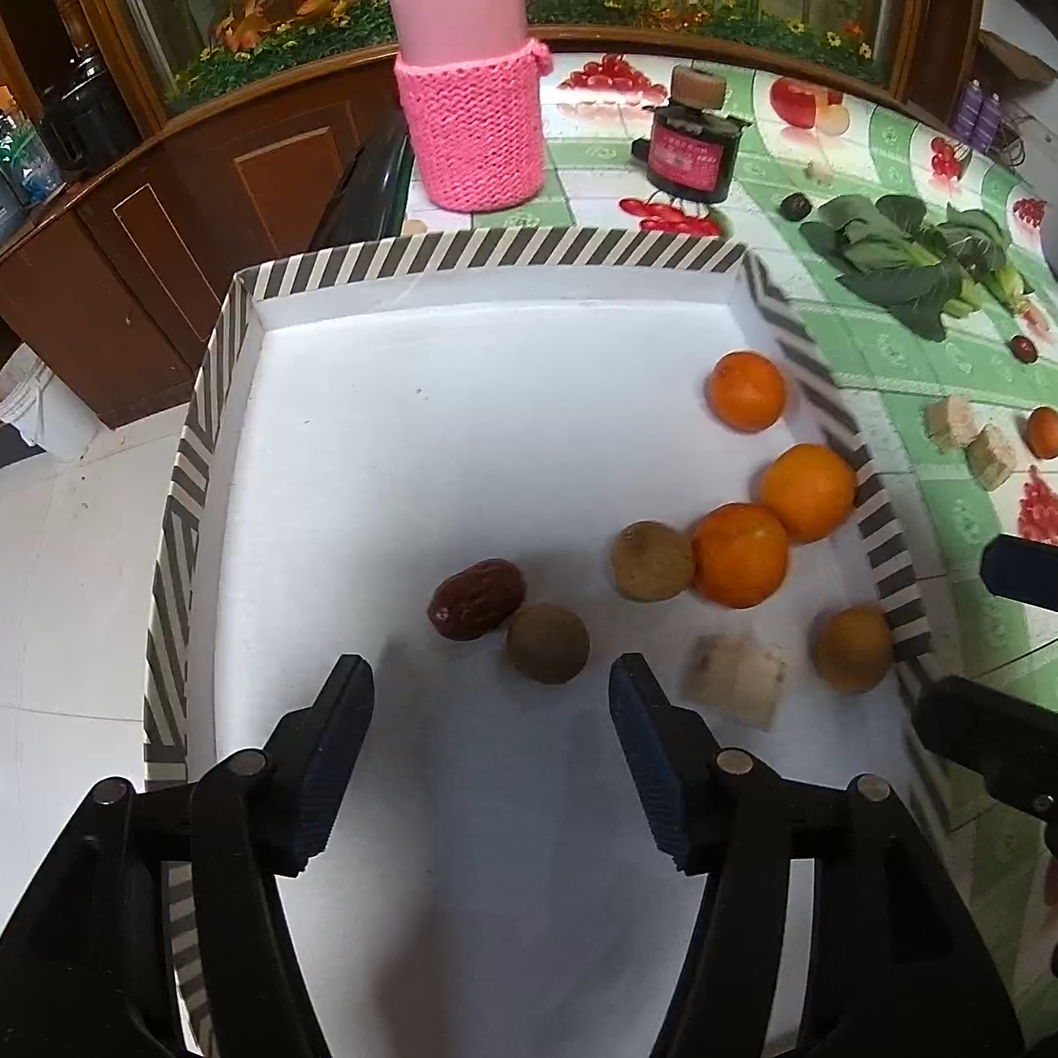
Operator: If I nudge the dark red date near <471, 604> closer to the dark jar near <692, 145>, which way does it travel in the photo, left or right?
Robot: right
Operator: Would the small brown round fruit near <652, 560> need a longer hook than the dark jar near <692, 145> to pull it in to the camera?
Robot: no
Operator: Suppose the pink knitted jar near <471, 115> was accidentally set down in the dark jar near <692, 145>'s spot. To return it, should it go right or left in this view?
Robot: left
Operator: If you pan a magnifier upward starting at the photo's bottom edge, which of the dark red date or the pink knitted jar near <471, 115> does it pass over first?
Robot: the dark red date
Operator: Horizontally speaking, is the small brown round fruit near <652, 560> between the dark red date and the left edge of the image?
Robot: no
